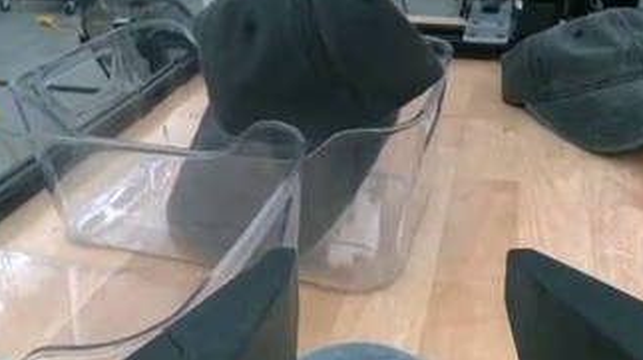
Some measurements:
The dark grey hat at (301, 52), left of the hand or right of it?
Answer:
left
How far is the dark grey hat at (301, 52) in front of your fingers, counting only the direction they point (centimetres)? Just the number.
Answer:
23.6
